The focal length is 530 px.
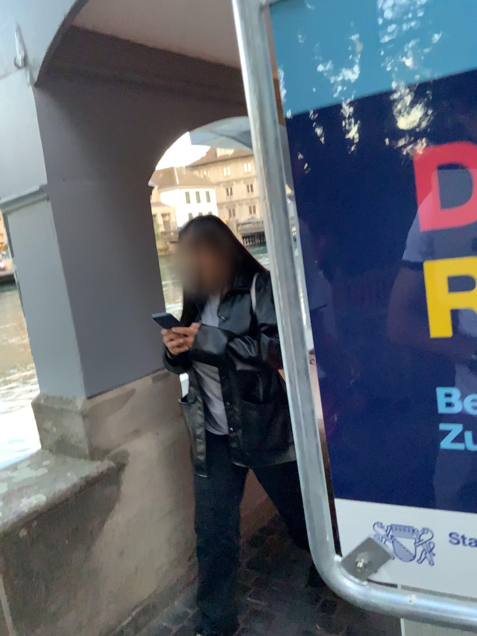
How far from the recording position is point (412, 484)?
1.73ft

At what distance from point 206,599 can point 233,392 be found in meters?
0.76

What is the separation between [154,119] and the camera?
216 cm

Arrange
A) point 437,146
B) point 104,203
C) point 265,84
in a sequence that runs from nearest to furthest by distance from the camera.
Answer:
point 437,146
point 265,84
point 104,203

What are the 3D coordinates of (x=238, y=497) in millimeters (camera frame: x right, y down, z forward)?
(5, 795, 2266)

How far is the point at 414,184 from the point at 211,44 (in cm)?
199

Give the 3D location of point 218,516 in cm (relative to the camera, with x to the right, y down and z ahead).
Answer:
(-7, 72, 186)

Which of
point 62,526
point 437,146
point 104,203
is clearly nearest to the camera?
point 437,146

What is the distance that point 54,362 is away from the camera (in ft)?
6.50

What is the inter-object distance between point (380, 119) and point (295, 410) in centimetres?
30

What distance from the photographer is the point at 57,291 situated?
1.88 metres

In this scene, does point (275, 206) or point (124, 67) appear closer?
point (275, 206)

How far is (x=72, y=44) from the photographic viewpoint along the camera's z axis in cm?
180

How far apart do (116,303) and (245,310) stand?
585 millimetres

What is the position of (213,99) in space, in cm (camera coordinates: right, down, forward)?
(-11, -96, 239)

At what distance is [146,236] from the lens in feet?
7.12

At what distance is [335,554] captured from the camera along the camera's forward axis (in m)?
0.59

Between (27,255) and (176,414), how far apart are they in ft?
2.86

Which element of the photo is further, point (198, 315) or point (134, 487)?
point (134, 487)

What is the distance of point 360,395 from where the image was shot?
1.73ft

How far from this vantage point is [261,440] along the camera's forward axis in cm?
178

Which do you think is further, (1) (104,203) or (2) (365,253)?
(1) (104,203)

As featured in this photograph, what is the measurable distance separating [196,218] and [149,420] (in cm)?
84
